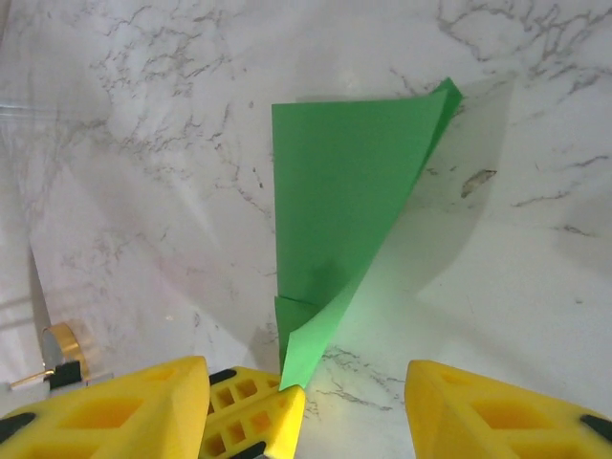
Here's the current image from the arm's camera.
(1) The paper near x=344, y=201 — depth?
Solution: 17.4 centimeters.
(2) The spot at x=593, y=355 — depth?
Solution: 12.0 centimeters.
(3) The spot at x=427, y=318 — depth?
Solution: 15.7 centimeters.
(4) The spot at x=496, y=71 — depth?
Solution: 12.5 centimeters.
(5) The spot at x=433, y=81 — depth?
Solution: 13.9 centimeters.
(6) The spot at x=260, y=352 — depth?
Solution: 23.8 centimeters.
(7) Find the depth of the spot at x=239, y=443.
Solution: 17.8 centimeters.
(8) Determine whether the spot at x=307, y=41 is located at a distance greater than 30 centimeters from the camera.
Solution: No.
